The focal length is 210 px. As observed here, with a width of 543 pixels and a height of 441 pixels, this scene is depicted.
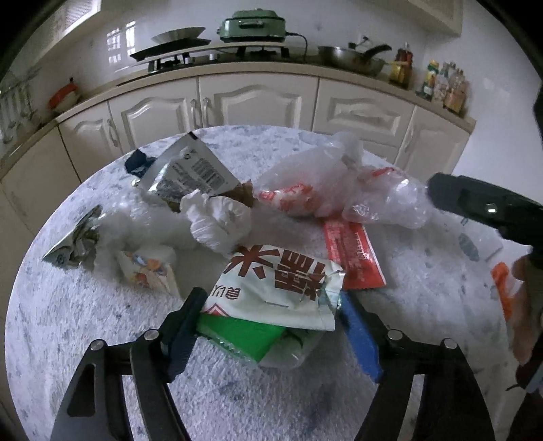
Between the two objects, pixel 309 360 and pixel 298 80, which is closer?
pixel 309 360

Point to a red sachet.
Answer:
(352, 257)

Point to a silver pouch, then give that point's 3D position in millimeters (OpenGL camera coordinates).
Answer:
[190,173], at (-61, 47, -152)

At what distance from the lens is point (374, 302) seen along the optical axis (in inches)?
5.57

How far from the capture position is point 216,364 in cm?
11.2

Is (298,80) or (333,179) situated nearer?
(333,179)

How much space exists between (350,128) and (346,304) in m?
0.775

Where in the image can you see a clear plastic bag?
[322,190]

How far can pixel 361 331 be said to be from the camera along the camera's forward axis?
3.17 inches

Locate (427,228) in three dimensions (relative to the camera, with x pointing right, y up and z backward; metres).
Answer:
(0.175, 0.007, -0.192)

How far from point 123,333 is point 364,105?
2.798ft

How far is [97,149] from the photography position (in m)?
0.690

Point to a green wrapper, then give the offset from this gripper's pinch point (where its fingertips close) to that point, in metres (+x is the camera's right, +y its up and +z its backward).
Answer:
(237, 333), offset (-0.015, -0.012, 0.037)

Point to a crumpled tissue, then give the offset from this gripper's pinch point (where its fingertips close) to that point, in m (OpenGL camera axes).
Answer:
(217, 220), offset (-0.035, 0.044, -0.010)

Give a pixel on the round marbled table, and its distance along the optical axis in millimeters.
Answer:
(237, 406), 95 millimeters

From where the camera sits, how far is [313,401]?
0.324 feet

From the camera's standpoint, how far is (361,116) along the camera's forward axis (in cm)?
64.7

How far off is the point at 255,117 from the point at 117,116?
565mm

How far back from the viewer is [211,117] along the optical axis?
2.176 feet

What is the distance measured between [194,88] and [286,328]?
762 mm

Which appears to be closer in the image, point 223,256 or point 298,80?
point 223,256

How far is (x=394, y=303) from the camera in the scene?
0.140 metres

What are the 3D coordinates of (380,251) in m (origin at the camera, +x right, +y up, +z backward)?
(0.097, -0.014, -0.172)
